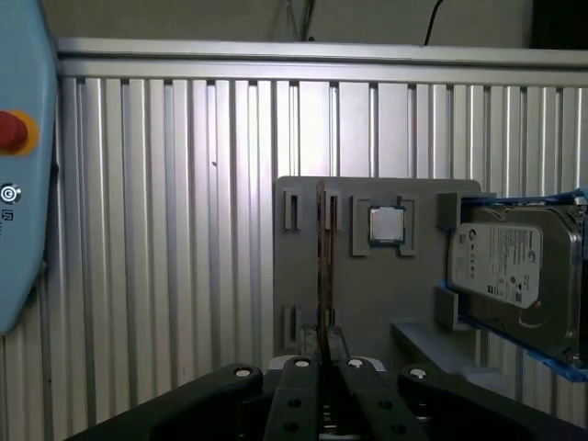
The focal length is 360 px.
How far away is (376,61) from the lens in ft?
1.171

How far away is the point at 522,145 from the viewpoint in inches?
14.56

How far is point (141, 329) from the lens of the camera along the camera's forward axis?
34.5 centimetres

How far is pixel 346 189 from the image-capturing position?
349mm

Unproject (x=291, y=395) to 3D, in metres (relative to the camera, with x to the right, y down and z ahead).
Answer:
(-0.001, 0.044, 0.093)

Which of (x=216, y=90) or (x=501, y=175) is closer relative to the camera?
(x=216, y=90)

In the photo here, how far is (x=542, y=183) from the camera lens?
1.225 ft

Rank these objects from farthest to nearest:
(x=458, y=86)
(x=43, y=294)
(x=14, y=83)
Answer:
(x=458, y=86) > (x=43, y=294) > (x=14, y=83)

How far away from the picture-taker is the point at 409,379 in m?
0.109

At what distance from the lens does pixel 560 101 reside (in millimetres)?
373

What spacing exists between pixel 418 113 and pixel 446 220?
4.37 inches

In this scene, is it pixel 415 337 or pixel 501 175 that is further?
pixel 501 175

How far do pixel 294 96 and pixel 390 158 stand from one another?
11.2cm

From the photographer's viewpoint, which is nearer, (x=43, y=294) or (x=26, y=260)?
(x=26, y=260)

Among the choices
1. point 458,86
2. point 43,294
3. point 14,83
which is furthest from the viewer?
point 458,86

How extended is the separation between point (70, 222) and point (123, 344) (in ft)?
0.410

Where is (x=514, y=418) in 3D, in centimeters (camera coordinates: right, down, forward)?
(5.1, 4.5, 8.3)

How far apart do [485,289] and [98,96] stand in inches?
15.11

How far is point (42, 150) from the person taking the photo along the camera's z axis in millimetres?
297

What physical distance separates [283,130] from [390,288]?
186 millimetres

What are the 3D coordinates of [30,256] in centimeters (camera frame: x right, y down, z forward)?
(-22.0, 2.7, 30.0)

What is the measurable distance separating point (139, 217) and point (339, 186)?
19.2 centimetres

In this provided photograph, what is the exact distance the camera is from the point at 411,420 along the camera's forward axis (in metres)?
0.080
